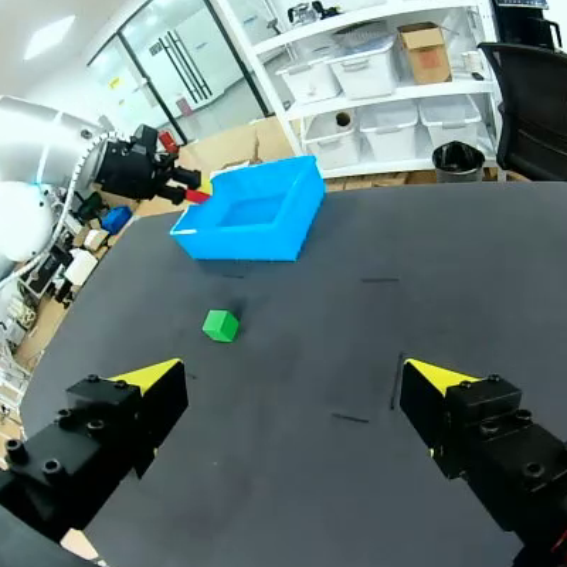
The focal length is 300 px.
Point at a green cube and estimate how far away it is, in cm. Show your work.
Position in the image: (221, 326)
Endpoints: (201, 326), (240, 326)
Size in pixels = 240 - 201 = 39 px
Physical size: about 4.9 cm
Distance from the camera = focal length * physical size / size in pixels = 300 * 4.9 / 39 = 37.7 cm
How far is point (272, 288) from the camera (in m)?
0.399
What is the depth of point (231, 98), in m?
3.355
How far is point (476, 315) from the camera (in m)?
0.265
